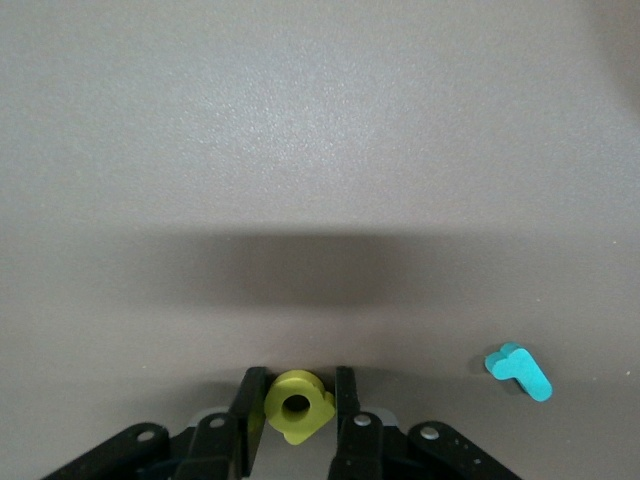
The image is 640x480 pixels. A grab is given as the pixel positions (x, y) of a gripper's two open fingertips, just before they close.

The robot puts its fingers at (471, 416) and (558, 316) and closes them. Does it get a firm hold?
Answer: Yes

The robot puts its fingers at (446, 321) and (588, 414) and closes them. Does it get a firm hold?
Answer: Yes

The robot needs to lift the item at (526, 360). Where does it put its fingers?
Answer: [[496, 309], [539, 426]]

